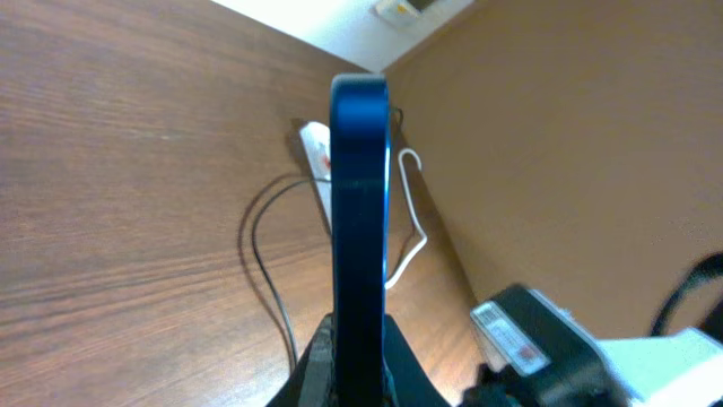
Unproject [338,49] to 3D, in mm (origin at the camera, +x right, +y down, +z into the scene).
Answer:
(-52, -335, 792)

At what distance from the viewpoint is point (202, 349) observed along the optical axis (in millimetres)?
333

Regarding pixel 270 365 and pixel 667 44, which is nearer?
pixel 270 365

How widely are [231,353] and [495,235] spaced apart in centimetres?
65.4

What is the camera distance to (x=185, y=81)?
0.449m

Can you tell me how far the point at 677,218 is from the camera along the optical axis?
0.660 m

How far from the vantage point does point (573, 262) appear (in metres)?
0.754

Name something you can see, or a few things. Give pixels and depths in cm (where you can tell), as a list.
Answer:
- black cable (262, 260)
- white cord (420, 244)
- phone (359, 204): 5.8 cm
- socket (319, 153): 55.6 cm

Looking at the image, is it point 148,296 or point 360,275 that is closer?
point 360,275

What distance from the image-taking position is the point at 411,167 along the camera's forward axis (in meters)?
0.893

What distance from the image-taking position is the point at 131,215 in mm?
333

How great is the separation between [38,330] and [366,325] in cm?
30.2

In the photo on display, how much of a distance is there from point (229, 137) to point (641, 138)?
0.728 metres

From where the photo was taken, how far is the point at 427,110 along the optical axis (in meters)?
0.916

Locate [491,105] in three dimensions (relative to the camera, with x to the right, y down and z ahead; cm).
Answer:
(29.4, -22.3, 83.0)

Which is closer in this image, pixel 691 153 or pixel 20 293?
pixel 20 293

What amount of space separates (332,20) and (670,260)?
0.773 m

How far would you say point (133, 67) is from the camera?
15.71 inches
